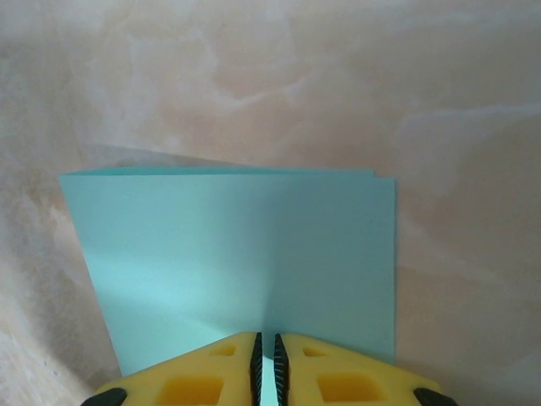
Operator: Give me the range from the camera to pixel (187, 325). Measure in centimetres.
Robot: The camera is 10.6cm from pixel (187, 325).
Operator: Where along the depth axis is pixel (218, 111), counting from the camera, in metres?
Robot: 0.083m, roughly.
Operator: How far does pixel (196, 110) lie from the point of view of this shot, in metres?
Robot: Approximately 0.087m.
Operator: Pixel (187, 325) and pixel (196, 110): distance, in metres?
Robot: The distance is about 0.060m.
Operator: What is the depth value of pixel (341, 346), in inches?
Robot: 3.2in from the camera.
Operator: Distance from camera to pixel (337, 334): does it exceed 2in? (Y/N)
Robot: Y
